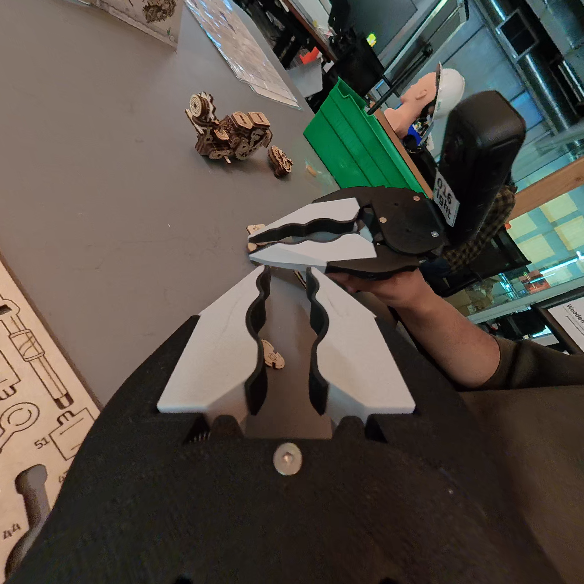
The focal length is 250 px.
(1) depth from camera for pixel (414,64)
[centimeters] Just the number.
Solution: 101.1
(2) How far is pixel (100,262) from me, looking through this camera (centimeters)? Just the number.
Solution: 13.3
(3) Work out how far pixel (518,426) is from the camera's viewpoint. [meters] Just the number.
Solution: 0.239
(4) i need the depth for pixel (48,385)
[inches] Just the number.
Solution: 3.8
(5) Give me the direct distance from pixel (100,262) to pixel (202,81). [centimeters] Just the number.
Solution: 29.2
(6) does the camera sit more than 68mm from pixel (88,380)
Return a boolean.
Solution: True
